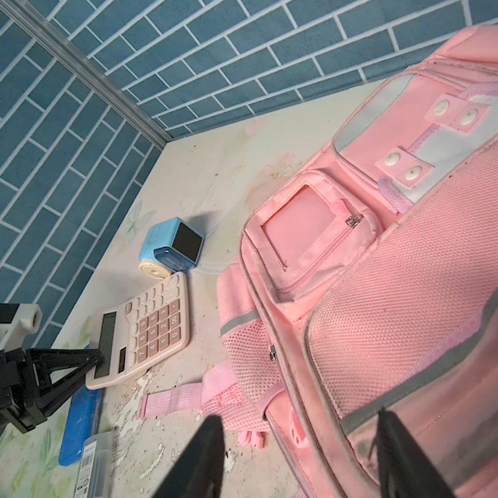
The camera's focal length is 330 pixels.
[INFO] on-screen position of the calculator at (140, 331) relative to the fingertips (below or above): above
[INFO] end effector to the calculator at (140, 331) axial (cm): 30
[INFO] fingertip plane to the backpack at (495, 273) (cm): 8
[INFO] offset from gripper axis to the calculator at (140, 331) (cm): left: 21 / down: 23
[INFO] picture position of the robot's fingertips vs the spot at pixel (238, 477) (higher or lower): higher
